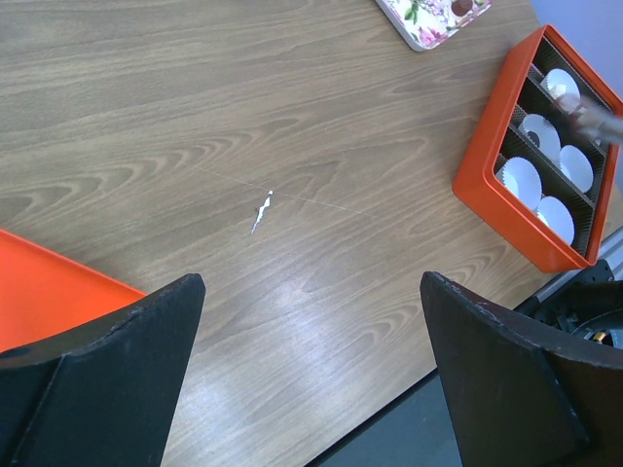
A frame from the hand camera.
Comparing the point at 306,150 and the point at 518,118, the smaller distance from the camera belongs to the point at 306,150.
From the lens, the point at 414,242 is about 44.0 cm away.
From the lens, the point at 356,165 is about 42.9 cm away.
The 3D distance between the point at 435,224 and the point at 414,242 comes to 4.3 cm.
